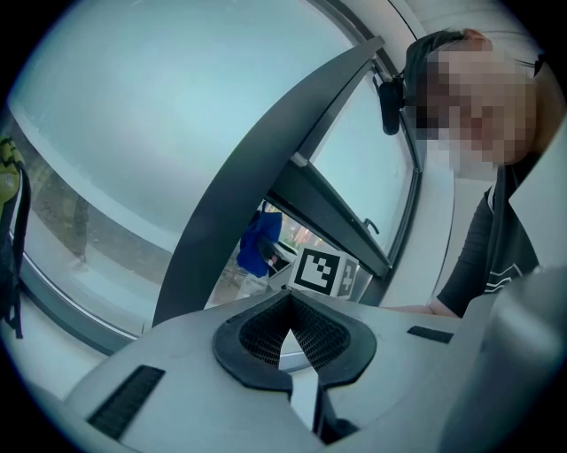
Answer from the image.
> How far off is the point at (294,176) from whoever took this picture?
27.2 centimeters
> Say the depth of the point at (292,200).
28.2 centimeters
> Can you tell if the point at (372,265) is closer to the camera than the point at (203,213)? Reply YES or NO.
NO
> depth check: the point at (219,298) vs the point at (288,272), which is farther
The point at (219,298)
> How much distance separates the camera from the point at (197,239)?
16.3 centimeters
